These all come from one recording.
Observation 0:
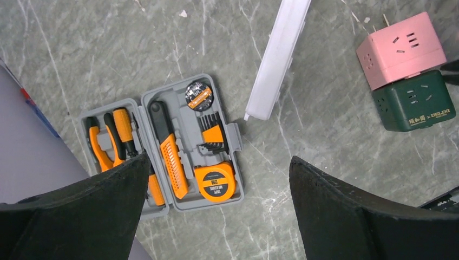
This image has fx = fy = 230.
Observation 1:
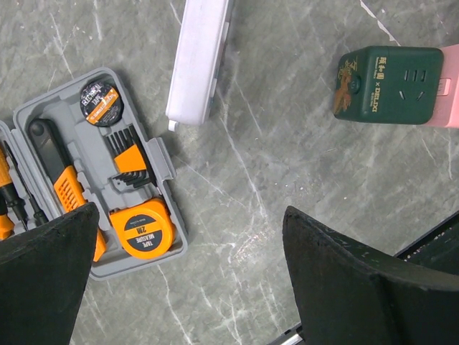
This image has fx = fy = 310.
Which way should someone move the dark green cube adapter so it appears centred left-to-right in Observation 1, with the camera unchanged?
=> left
